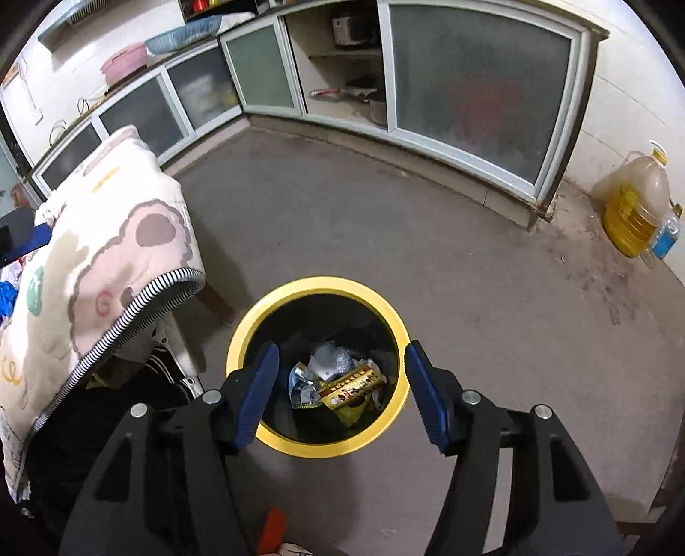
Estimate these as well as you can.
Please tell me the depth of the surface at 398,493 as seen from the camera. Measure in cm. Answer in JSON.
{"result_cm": 42.5}
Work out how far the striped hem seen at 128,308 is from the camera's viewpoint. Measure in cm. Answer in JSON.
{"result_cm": 17.6}
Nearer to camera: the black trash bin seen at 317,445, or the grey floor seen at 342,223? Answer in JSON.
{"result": "black trash bin"}
